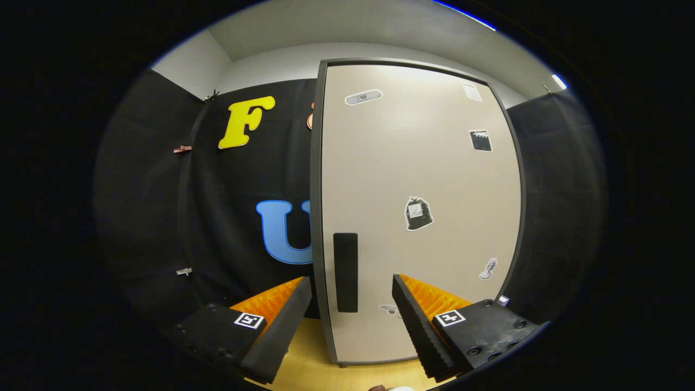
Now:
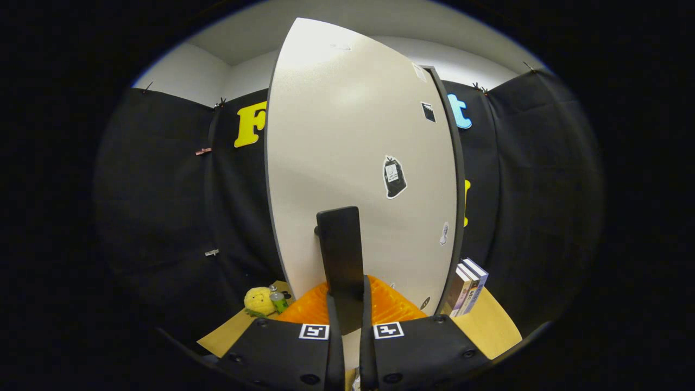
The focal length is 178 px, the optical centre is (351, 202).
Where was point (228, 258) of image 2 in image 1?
[202, 278]
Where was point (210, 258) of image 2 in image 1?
[183, 278]
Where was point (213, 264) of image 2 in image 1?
[187, 284]
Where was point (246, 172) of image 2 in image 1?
[228, 179]
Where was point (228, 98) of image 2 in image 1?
[222, 90]
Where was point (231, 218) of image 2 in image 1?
[207, 233]
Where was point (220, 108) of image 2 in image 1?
[210, 102]
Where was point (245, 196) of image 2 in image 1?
[225, 208]
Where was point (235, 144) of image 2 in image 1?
[220, 145]
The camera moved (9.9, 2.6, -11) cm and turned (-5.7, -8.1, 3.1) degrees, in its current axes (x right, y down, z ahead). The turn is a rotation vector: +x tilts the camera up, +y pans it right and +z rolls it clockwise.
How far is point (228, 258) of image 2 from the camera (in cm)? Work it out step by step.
Same point in image 1: (202, 278)
Lens distortion: too large to triangulate
Depth by eye: about 78.1 cm
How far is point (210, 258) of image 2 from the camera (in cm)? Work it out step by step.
Same point in image 1: (183, 278)
Lens distortion: too large to triangulate
Depth by eye: about 72.7 cm
